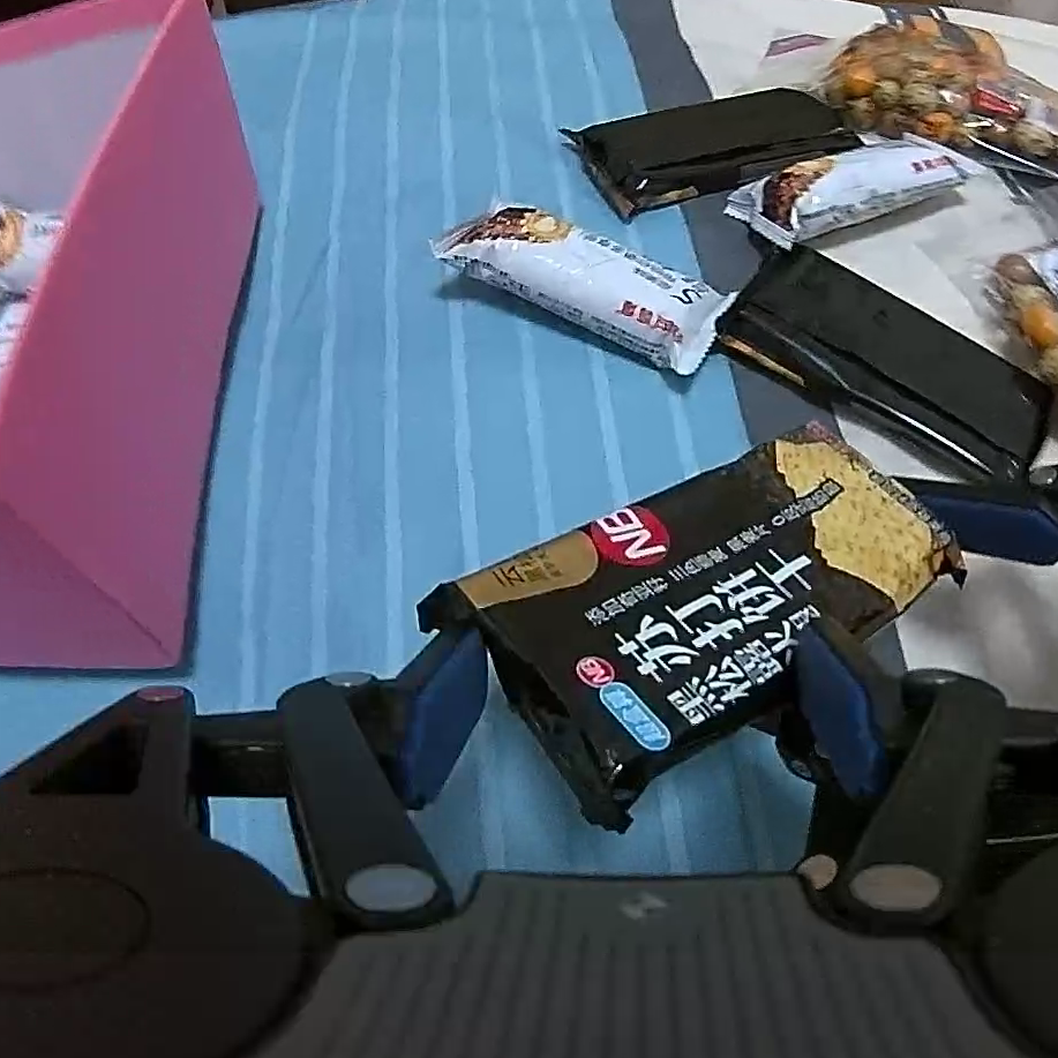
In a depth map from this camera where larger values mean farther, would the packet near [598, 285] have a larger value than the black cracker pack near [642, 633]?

Yes.

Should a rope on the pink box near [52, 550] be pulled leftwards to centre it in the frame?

No.

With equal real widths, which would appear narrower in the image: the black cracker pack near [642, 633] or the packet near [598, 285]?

The packet.

